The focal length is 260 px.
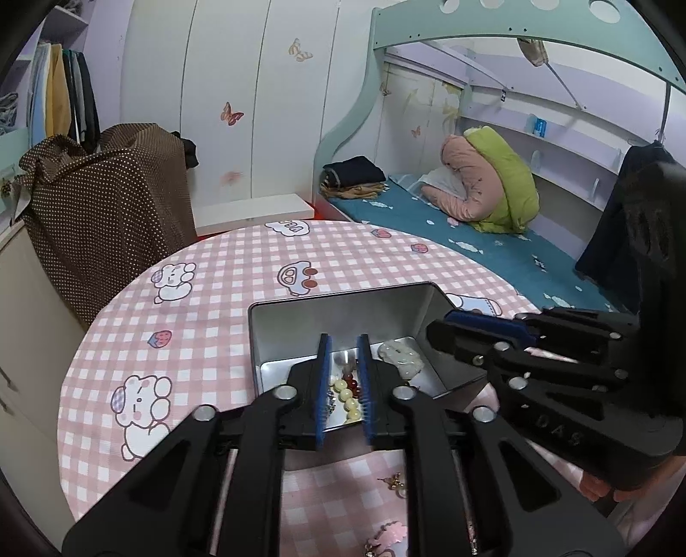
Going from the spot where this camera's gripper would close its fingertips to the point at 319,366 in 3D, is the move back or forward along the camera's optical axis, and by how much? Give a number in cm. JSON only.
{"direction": "back", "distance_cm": 3.6}

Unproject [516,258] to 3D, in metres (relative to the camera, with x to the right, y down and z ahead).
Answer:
(0.834, -0.084, 1.068)

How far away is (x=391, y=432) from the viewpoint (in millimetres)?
66

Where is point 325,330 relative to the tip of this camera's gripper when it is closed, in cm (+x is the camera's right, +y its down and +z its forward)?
(-1.4, 0.7, 6.9)

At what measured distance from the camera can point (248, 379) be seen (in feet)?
0.623

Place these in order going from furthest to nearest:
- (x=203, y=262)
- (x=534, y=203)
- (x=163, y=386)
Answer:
(x=534, y=203)
(x=203, y=262)
(x=163, y=386)

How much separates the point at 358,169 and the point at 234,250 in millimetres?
1176

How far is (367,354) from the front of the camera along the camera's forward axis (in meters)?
0.102

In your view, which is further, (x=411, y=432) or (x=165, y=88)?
(x=165, y=88)

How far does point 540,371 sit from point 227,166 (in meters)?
1.495

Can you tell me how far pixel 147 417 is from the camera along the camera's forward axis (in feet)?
0.453

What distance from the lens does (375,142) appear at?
1.537 m

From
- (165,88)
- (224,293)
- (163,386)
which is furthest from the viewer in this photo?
(165,88)

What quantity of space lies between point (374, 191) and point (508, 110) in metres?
1.198

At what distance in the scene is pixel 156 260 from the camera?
1.967ft

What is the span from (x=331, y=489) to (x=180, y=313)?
218 millimetres

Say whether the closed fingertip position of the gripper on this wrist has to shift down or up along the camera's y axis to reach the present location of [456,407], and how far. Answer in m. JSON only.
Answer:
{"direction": "down", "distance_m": 0.052}

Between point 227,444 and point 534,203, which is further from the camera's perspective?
point 534,203

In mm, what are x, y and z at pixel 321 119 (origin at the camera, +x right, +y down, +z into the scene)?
(-124, -895, 1317)

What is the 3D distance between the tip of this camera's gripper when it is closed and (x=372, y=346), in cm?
10.5

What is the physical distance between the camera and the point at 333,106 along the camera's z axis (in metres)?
1.297

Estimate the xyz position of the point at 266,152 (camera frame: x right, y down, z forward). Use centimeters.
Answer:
(-42.4, -67.8, 129.9)

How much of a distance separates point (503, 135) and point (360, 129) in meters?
0.989

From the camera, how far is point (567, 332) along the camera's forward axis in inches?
4.20

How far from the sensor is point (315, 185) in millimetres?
1519

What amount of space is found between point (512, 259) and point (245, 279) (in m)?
1.181

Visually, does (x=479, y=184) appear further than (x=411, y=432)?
Yes
